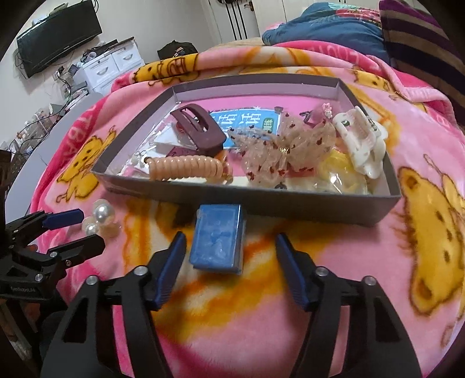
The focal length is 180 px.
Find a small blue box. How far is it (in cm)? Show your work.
Location: (220, 226)
Edge pixels: (194, 235), (243, 239)
Size in pixels = √((243 - 194)² + (239 - 235)²) = 49 px
Actual size ≈ 3.0 cm
Distance from the camera = focal length · actual size / size in pixels = 180 · 3.0 / 49 = 11.0 cm
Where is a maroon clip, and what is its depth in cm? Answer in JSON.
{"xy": [204, 131], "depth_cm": 17.2}
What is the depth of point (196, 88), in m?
0.282
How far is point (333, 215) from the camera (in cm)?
10.8
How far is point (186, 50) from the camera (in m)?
1.546
